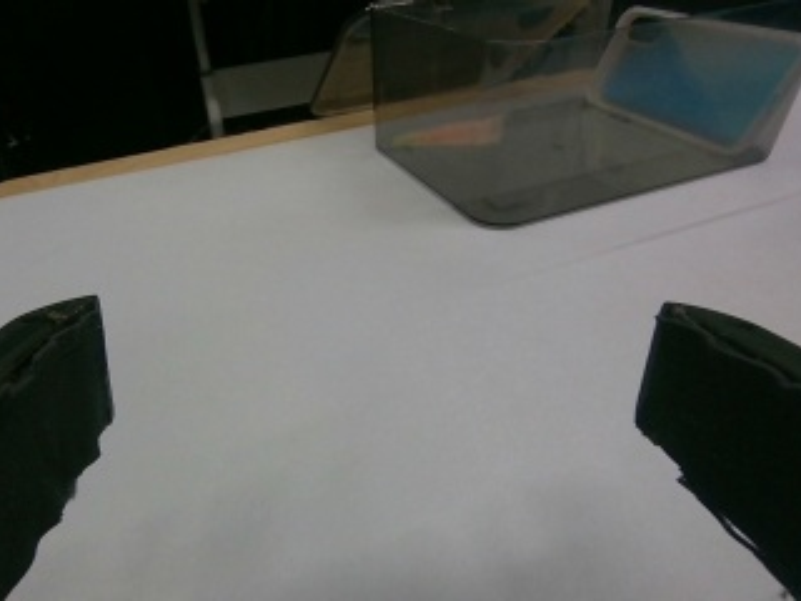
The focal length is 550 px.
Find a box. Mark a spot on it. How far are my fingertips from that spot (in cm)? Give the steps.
Where the fingertips would meet: pixel (369, 337), depth ≈ 11.4 cm
Box: pixel (559, 106), depth ≈ 27.3 cm
Ahead = object depth - fingertip depth = 27.3 - 11.4 = 15.9 cm
Right of the fingertips ≈ 11.0 cm
Down from the fingertips ≈ -10.6 cm
Distance = √(ahead² + right² + down²) = √(15.9² + 11.0² + (-10.6)²) = 22.0 cm
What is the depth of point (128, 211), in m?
0.367
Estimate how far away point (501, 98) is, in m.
0.266
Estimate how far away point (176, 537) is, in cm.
17.3
